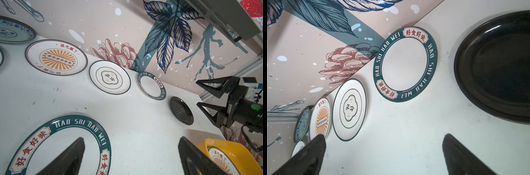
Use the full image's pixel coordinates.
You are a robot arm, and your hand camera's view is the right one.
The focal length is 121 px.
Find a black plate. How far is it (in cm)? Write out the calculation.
Position in the image: (510, 69)
Endpoints: (505, 14), (505, 119)
Apparent size = 119 - 14 = 105 px
Actual size ≈ 14.8 cm
Distance from the camera = focal length × actual size / apparent size = 121 × 14.8 / 105 = 17.1 cm
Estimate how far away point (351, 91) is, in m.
0.418
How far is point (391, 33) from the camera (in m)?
0.356
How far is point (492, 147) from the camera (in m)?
0.175
